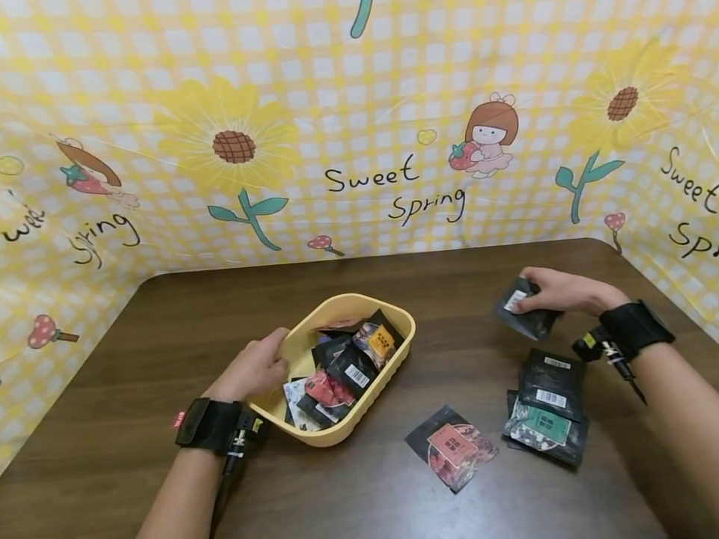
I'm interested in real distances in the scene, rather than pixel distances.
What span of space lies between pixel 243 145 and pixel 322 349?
34.2 centimetres

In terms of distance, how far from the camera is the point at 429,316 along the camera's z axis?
2.057 ft

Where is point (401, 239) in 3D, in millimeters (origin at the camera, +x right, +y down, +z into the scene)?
(90, -71, 778)

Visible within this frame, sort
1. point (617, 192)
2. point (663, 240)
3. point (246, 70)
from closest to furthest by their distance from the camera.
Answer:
1. point (246, 70)
2. point (663, 240)
3. point (617, 192)

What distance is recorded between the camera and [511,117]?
1.889 feet

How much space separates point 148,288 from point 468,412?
68.3 centimetres

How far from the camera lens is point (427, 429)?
18.37 inches

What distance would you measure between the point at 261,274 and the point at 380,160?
1.313 feet

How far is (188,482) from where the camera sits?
0.37m

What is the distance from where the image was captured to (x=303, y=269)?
0.83 m

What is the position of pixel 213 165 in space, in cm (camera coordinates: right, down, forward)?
(-21.5, -17.1, 56.1)

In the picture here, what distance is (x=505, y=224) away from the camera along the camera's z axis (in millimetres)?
749

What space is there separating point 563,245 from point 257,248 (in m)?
0.67

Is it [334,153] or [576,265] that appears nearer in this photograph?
[334,153]

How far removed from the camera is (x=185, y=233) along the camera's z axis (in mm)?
681

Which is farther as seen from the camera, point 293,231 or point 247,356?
point 293,231

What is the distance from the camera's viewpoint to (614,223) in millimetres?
719

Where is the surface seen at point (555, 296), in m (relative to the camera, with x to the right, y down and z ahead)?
(0.248, 0.038, 0.444)

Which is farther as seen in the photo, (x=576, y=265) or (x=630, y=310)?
(x=576, y=265)

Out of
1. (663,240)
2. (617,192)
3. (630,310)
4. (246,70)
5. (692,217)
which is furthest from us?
(617,192)

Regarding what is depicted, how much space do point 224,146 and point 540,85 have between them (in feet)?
1.58

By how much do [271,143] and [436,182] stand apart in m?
0.29

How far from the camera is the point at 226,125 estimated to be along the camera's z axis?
512 millimetres
